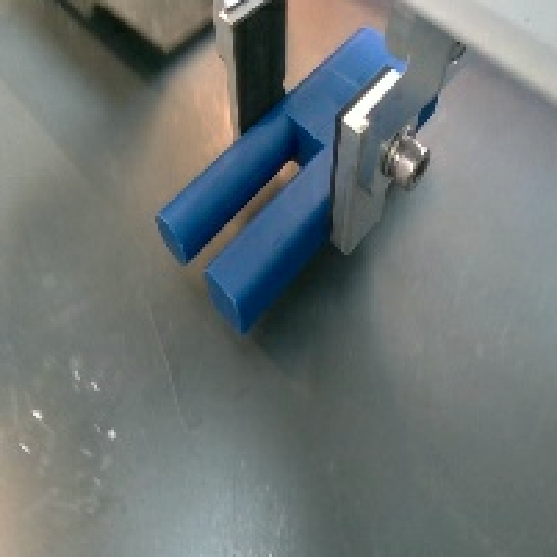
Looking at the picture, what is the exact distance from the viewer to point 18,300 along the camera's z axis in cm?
14.9

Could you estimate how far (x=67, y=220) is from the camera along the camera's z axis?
164 mm

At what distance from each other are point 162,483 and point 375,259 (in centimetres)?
8.6

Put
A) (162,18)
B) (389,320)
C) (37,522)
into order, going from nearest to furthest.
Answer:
1. (37,522)
2. (389,320)
3. (162,18)

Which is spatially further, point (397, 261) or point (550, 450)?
point (397, 261)

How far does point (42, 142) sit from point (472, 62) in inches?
7.62

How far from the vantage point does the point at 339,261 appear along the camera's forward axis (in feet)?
0.492

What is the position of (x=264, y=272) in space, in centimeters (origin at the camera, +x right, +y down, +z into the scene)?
(-0.4, -0.1, 12.5)

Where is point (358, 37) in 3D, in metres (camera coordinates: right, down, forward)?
(0.032, -0.072, 0.167)

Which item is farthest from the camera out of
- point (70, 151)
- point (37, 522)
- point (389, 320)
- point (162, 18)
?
point (162, 18)

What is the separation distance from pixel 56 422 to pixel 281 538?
0.232 feet

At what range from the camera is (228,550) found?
0.113 metres

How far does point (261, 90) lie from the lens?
0.151 meters

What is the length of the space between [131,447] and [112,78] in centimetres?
13.5

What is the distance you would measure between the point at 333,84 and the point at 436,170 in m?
0.048

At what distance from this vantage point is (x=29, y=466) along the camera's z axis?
0.124m

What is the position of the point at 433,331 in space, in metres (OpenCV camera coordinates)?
(0.049, 0.012, 0.137)

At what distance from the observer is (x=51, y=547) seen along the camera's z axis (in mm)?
115

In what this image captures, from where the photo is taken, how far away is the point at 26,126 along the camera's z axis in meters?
0.188

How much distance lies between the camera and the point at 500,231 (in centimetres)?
15.3

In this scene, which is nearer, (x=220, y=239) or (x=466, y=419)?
(x=466, y=419)

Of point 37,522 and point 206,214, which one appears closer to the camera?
point 37,522

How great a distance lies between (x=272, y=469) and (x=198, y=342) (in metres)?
0.039
